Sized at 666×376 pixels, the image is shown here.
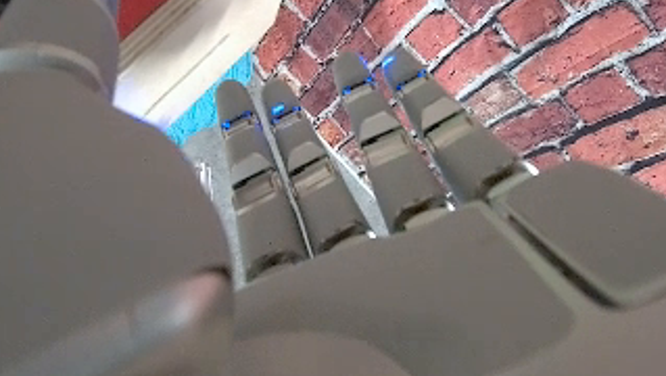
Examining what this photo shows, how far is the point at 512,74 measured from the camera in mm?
700

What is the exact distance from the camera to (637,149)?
65.5 cm

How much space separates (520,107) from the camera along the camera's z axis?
730 millimetres

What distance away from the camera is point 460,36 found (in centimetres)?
70.4

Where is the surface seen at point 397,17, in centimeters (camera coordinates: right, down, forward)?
(10.6, -25.8, 73.4)

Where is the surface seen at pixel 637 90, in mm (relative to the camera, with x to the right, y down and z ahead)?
(396, -119, 601)

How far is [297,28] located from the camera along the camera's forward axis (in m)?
0.875

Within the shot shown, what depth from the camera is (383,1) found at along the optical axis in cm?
72.4

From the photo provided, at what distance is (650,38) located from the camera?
550 millimetres

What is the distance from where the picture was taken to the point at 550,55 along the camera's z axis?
64.4 centimetres

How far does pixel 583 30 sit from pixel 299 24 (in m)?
0.487

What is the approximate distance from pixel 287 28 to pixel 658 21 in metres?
0.604

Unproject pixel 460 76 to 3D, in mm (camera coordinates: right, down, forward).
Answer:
(210, -173, 756)

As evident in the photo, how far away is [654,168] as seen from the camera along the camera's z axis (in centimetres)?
66.0
